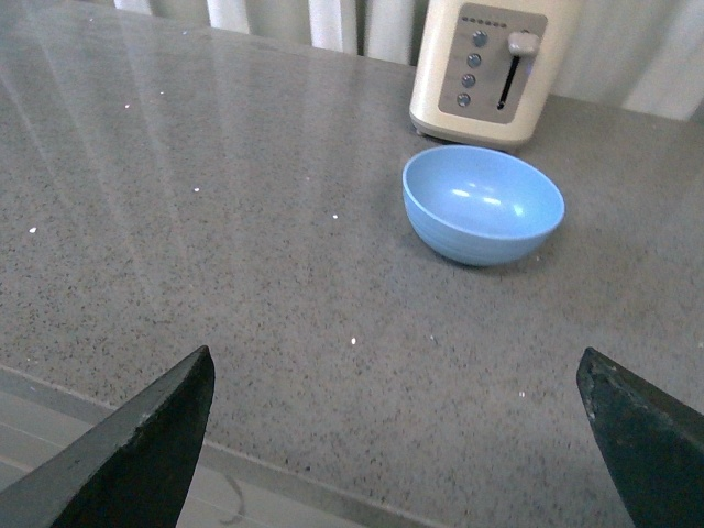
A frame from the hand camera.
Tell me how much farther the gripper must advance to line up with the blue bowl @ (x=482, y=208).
0.311 metres.
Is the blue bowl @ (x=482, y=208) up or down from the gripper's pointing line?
Down.
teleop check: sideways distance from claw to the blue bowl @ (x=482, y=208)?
0.115 metres to the right.
